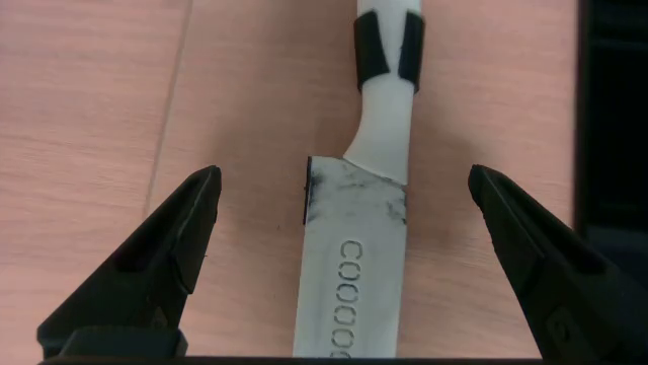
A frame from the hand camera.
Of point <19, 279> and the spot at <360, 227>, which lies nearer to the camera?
spot at <360, 227>
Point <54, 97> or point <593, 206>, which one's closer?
point <593, 206>
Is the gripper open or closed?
Open
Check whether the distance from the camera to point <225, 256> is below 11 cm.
nope
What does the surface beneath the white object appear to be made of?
Wood or wood-look material
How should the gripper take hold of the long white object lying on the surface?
Centre the fingers on either side of its flat, wide section and close them gently until it is held securely.
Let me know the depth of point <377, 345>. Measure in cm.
14.3
